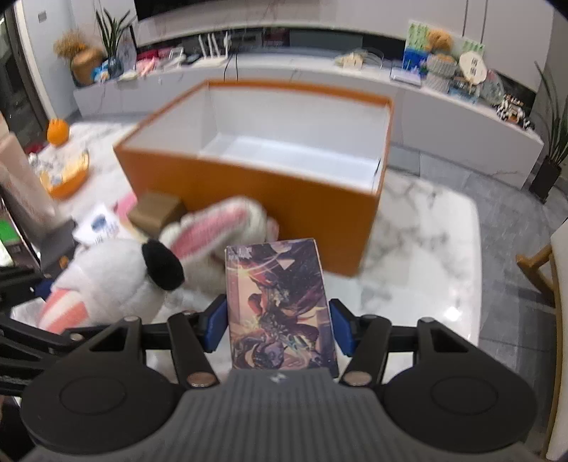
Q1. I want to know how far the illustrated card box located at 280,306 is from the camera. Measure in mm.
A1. Somewhere near 124 millimeters.

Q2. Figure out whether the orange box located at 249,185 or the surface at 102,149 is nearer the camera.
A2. The orange box located at 249,185 is the nearer one.

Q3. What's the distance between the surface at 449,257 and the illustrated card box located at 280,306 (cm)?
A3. Somewhere around 25.9 centimeters.

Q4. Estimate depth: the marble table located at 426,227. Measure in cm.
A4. I'd say 30.9 centimeters.

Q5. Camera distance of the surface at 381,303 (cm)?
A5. Depth: 25.1 centimeters.

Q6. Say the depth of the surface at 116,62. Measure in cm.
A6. The depth is 138.4 centimeters.

